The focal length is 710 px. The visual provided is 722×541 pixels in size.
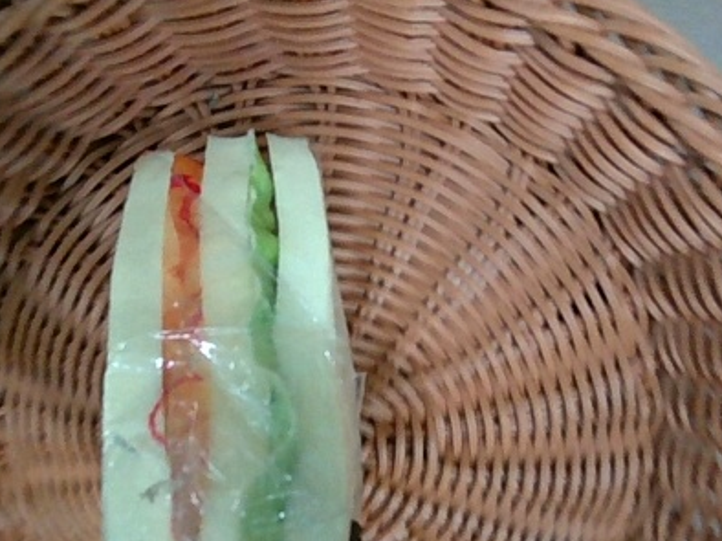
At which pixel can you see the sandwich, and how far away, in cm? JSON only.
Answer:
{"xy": [228, 428], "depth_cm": 12.6}

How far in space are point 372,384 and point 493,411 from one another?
1.53 inches

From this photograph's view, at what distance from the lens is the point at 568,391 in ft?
0.723

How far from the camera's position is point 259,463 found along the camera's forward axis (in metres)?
0.125

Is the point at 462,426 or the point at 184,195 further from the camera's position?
the point at 462,426

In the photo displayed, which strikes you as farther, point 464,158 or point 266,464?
point 464,158

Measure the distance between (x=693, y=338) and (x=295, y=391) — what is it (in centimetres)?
13.0

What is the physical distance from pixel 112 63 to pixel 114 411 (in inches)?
4.20

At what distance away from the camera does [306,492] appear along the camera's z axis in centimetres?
12.7

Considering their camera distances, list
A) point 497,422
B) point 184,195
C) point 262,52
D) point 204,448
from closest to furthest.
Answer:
point 204,448 < point 184,195 < point 262,52 < point 497,422

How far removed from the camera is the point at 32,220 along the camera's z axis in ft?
0.700

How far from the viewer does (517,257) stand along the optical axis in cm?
21.4

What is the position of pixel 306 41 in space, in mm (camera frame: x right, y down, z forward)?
(-15, -63, 194)

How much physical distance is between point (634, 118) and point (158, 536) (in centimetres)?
14.8

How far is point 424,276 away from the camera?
217mm

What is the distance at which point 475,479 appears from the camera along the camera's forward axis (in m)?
0.228

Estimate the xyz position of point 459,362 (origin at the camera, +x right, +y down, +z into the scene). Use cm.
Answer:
(3.0, 2.9, 22.3)

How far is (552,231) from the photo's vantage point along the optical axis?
211mm
